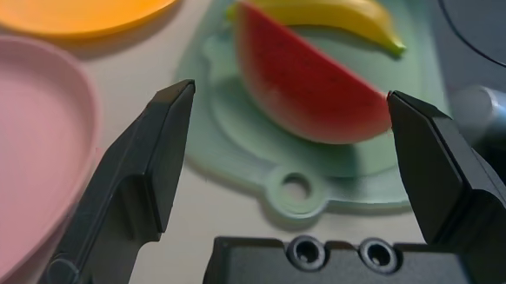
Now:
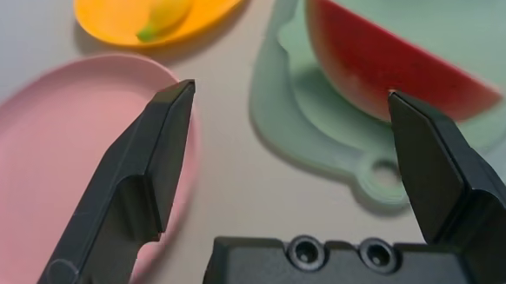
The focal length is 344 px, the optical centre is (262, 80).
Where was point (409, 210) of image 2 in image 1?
[313, 225]
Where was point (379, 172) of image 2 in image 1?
[288, 186]
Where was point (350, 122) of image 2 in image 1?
[265, 135]
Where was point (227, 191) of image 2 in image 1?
hidden
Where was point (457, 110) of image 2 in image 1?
[365, 126]
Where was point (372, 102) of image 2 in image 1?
[288, 116]
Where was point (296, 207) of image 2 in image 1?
[200, 218]
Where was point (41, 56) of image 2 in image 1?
out of view
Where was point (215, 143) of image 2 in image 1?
hidden
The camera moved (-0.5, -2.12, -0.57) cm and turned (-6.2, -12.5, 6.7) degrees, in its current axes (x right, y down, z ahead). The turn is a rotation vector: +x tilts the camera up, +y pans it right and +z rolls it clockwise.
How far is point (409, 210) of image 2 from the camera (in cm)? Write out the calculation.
Match in image 1: (313, 225)
Lens distortion: small
Without the rotation = (313, 225) rotated by (6.2, 12.5, -6.7) degrees = (405, 179)
Shift in y = 179 - 210 = -31 px
Pixels from centre = 179 - 80 = 99 px
Depth = (focal length × move down - pixels from centre × move ahead) / shift = (344 × (-2.12) - 99 × (-0.57)) / (-31) = (-729.28 - (-56.43)) / (-31) = -672.85 / (-31) = 21.7 cm
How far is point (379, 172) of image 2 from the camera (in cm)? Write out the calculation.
Match in image 1: (288, 186)
Lens distortion: small
Without the rotation = (288, 186) rotated by (6.2, 12.5, -6.7) degrees = (375, 142)
Shift in y = 142 - 172 = -30 px
Pixels from centre = 142 - 80 = 62 px
Depth = (focal length × move down - pixels from centre × move ahead) / shift = (344 × (-2.12) - 62 × (-0.57)) / (-30) = (-729.28 - (-35.34)) / (-30) = -693.94 / (-30) = 23.1 cm
